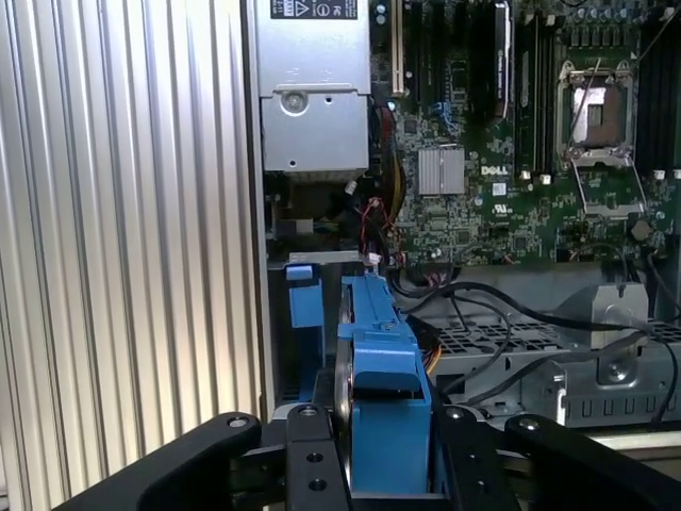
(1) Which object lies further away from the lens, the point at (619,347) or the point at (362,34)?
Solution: The point at (619,347).
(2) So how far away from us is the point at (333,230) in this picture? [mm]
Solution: 342 millimetres.
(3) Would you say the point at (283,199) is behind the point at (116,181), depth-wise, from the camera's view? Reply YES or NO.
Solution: NO.
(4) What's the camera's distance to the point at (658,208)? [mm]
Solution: 419 millimetres.
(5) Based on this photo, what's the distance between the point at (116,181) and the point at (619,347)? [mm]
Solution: 470 millimetres.
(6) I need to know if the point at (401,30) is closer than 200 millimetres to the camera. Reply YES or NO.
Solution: NO.
